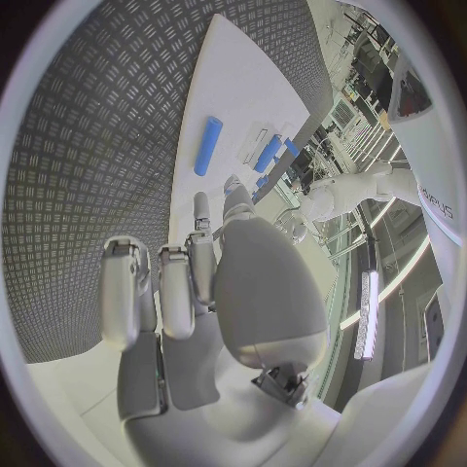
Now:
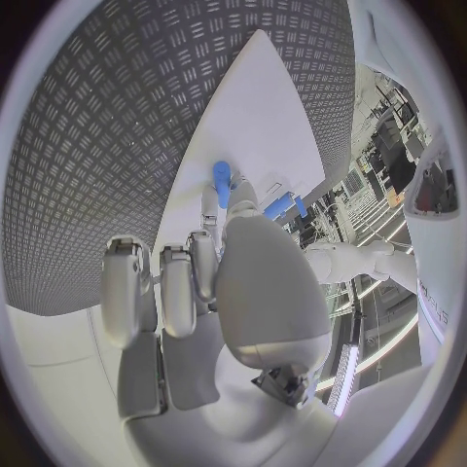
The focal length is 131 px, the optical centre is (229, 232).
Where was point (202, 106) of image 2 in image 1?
[186, 86]
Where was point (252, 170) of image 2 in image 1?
[238, 125]
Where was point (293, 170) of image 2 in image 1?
[275, 114]
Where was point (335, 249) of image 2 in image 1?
[334, 182]
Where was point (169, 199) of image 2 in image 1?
[175, 175]
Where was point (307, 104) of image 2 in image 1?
[271, 52]
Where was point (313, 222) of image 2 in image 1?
[311, 164]
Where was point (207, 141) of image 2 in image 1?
[196, 112]
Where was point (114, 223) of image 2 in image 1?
[131, 216]
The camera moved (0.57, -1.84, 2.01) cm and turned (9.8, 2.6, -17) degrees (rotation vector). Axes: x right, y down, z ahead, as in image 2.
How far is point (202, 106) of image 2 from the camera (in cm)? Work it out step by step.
In image 1: (186, 86)
Lens distortion: too large to triangulate
Estimated depth ≈ 6.6 cm
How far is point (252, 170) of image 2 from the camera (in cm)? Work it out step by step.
In image 1: (238, 125)
Lens distortion: too large to triangulate
Estimated depth ≈ 13.5 cm
